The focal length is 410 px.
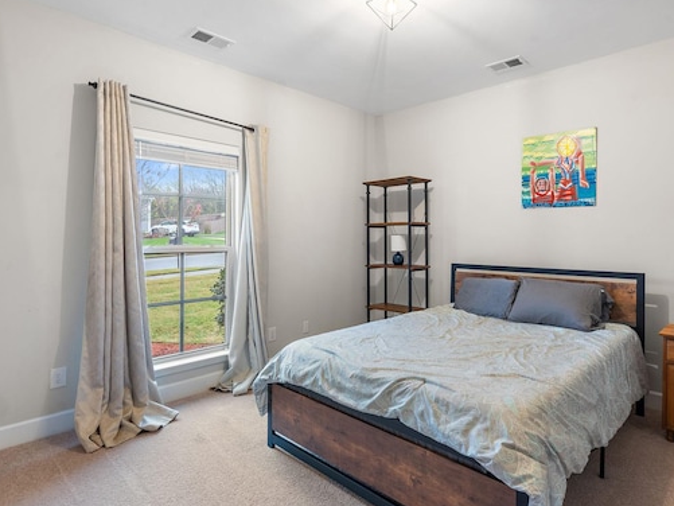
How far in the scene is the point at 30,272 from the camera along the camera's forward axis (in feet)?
8.84

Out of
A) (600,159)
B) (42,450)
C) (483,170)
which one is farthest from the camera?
(483,170)

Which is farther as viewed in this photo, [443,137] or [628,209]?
[443,137]

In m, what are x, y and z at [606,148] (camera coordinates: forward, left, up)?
(3.03, -2.08, 0.80)

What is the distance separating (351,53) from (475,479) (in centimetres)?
293

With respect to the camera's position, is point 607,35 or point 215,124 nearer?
point 607,35

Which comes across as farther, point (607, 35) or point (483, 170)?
point (483, 170)

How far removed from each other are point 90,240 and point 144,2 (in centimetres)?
150

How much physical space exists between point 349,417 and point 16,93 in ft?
8.79

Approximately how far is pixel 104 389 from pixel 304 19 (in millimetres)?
2661

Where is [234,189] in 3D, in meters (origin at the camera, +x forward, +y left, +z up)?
(3.70, 0.87, 0.55)

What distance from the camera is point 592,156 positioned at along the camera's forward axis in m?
3.10

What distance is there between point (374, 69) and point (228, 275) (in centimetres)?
213

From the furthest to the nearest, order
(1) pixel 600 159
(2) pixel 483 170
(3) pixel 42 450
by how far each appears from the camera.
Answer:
(2) pixel 483 170
(1) pixel 600 159
(3) pixel 42 450

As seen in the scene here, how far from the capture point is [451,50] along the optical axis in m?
3.04

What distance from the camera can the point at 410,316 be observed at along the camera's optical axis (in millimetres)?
3195

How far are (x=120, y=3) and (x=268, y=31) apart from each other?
877 mm

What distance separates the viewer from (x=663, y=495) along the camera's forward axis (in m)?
1.84

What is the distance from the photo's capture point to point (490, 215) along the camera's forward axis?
373 centimetres

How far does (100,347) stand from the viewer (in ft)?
8.83

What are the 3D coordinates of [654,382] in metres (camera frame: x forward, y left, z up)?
(2.81, -2.30, -0.94)

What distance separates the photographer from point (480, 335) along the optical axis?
2603 millimetres

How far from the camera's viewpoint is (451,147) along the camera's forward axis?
402 centimetres
